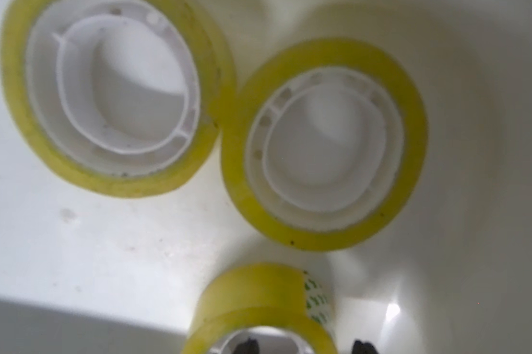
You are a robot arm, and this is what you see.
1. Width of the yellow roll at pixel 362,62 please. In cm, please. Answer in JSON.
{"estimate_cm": 4.2}
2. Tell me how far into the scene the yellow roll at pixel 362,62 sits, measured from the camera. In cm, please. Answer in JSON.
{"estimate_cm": 6.7}
